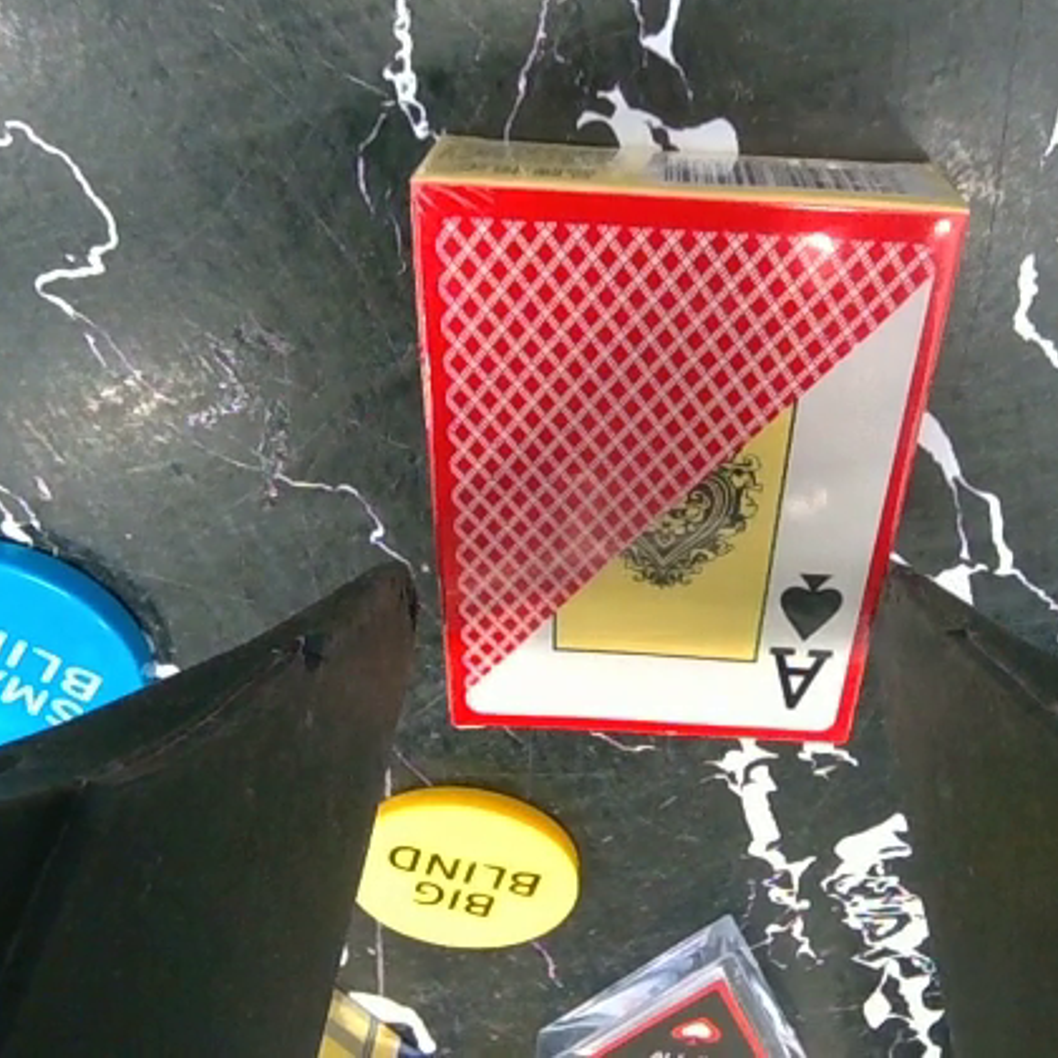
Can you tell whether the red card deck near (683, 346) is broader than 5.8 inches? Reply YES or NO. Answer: NO.
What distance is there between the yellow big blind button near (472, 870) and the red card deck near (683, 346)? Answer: 5.5 inches.
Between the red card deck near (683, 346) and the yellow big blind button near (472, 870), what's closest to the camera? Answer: The red card deck.
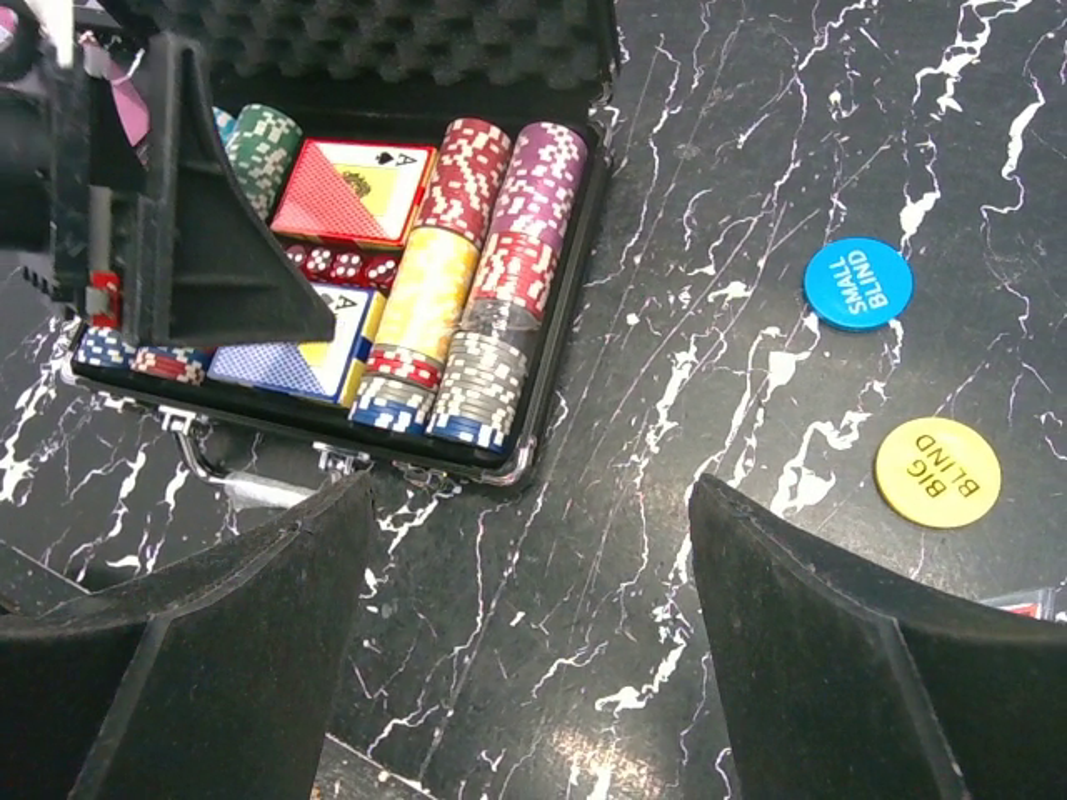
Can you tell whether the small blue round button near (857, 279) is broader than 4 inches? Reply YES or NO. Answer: NO.
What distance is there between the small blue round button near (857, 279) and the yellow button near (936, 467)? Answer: 3.9 inches.
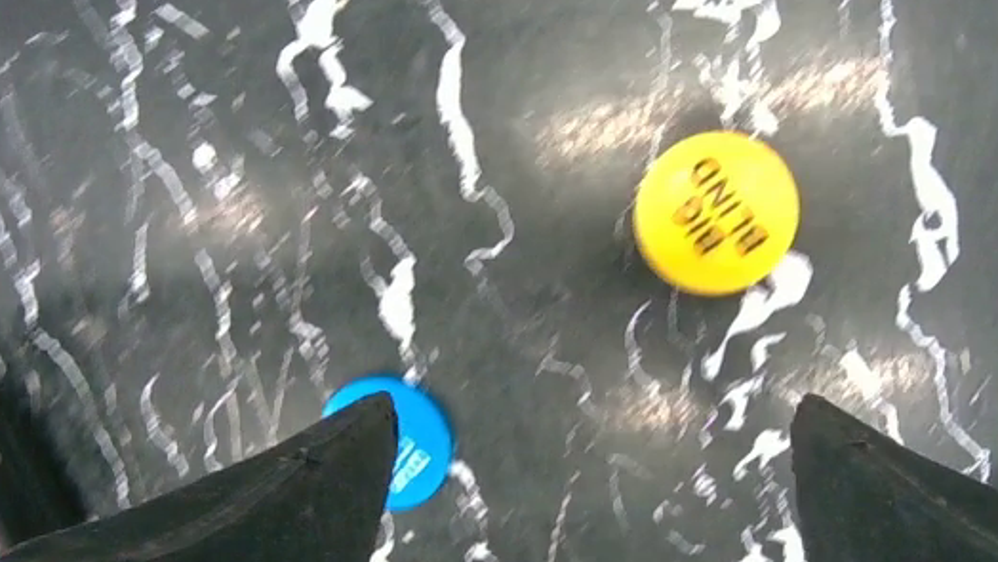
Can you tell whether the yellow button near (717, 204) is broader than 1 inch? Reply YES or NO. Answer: YES.
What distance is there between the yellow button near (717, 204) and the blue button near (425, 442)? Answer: 5.2 inches.
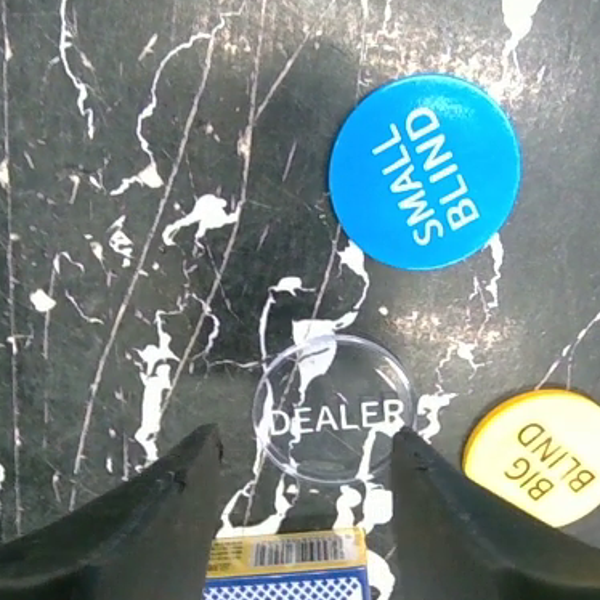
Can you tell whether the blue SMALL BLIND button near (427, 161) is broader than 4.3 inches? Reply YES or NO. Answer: NO.
